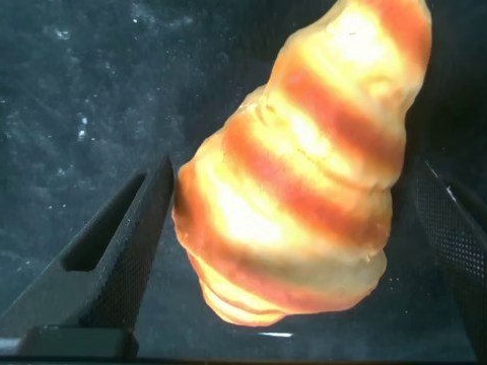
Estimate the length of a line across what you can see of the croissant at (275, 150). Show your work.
Actual size ≈ 6.2 cm
Opposite edges: (209, 137), (398, 176)
Apparent size = √((398 − 209)² + (176 − 137)²) = 193 px
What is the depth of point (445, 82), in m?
0.113
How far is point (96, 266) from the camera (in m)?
0.080
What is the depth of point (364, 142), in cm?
8.8
